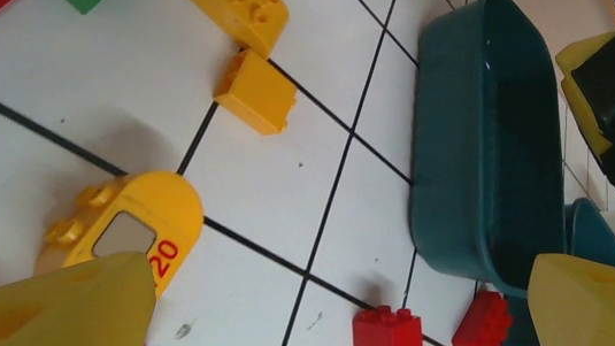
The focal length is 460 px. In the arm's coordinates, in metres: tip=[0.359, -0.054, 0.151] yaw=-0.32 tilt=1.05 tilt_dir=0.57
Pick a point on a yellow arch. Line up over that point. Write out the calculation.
Yellow arch: pixel (131, 217)
Going straight down, the gripper lands at: (85, 256)
Error right in the picture: about 0.003 m
Error up in the picture: about 0.016 m
Picture right, in the arm's axes = (cos(yaw), sin(yaw)) = (cos(-0.32), sin(-0.32)) = (0.949, -0.315)
Picture up, in the arm's axes = (-sin(yaw), cos(yaw)) = (0.315, 0.949)
Move = error right * picture right + error up * picture up = 0.003 * (0.949, -0.315) + 0.016 * (0.315, 0.949) = (0.008, 0.014) m
Target = tip + move = (0.359, -0.054) + (0.008, 0.014) = (0.367, -0.040) m
Distance to move = sqrt(0.008^2 + 0.014^2) = 0.016 m
Lined up before moving (within 0.02 m)? 0.016 < 0.02, so yes
